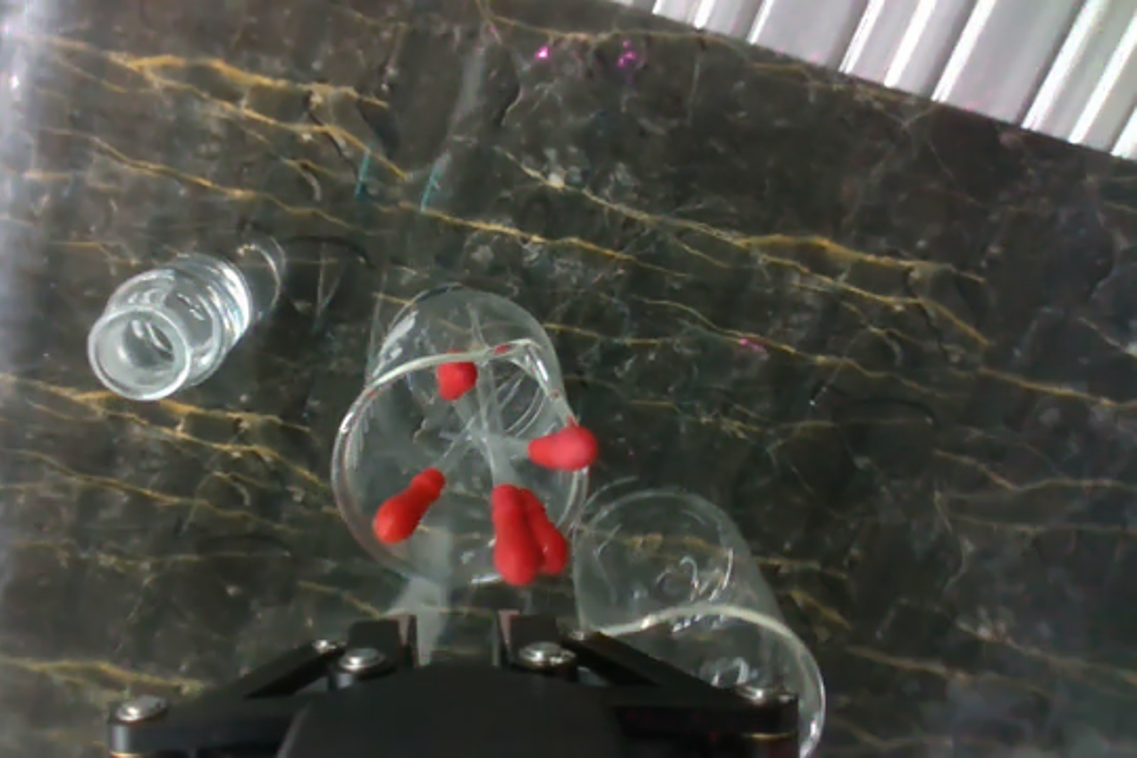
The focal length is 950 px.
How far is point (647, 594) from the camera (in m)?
0.444
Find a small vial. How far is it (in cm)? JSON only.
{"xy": [180, 314], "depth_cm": 34.4}
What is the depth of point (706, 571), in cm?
43.7
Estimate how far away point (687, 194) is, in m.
0.387
